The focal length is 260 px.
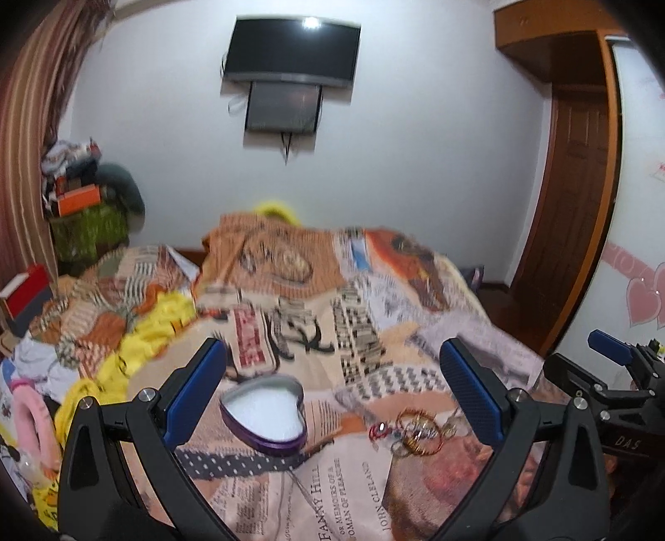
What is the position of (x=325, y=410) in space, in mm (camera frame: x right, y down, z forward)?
(-10, 176, 282)

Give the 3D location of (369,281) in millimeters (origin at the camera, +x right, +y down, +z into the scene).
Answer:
(86, 31, 604)

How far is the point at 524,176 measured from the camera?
1584 mm

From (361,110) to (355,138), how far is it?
177 millimetres

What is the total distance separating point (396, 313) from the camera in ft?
1.511

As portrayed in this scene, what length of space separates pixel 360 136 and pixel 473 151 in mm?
833

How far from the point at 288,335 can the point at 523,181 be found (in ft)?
7.258

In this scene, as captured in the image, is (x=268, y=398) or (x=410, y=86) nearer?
(x=268, y=398)

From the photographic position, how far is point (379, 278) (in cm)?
62.8

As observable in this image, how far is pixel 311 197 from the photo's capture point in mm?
1484

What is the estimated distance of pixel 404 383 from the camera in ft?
0.956

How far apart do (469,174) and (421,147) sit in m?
0.431

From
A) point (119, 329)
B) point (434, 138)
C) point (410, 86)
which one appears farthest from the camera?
point (434, 138)

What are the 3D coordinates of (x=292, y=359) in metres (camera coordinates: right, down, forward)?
(-0.059, 0.132, 0.352)

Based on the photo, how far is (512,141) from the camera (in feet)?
4.734

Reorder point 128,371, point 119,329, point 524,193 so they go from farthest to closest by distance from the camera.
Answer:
point 524,193, point 119,329, point 128,371

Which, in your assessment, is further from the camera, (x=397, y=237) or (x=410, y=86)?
(x=410, y=86)

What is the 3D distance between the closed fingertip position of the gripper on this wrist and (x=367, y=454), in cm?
16.5

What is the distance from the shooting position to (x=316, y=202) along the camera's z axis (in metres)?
1.506

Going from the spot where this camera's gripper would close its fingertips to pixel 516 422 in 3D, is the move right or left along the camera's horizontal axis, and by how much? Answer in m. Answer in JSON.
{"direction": "right", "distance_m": 0.056}

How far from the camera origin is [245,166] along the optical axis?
1.340 meters

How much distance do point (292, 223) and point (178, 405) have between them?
4.967 ft

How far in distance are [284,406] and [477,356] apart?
0.330m

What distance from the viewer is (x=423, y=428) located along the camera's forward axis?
0.747 feet

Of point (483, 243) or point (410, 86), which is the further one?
point (483, 243)

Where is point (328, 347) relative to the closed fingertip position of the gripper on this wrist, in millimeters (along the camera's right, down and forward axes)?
(-7, 87, 252)

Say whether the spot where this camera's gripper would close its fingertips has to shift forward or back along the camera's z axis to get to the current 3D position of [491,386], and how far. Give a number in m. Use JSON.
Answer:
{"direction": "back", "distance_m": 0.058}
